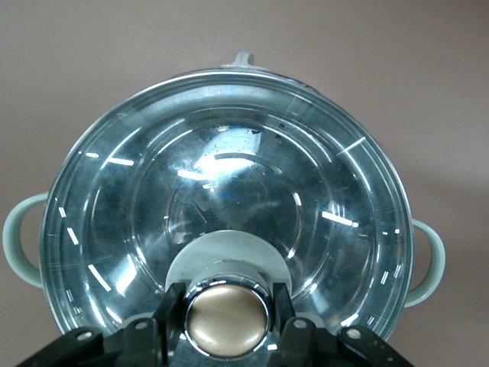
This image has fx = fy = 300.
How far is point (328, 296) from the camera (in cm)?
20.1
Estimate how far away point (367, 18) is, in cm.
29.4
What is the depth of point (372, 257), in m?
0.192
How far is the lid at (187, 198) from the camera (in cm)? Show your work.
Real span ≈ 21.8 cm
Edge pixels: (49, 197), (405, 202)
Span in the image = √((405 − 49)² + (202 − 197)²) = 356 px
Distance = focal length × real span / span in the image = 300 × 21.8 / 356 = 18.4 cm
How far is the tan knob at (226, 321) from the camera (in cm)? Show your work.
Real span ≈ 3.8 cm
Edge pixels: (186, 321), (267, 321)
Span in the image = 267 − 186 = 81 px
Distance = focal length × real span / span in the image = 300 × 3.8 / 81 = 14.1 cm
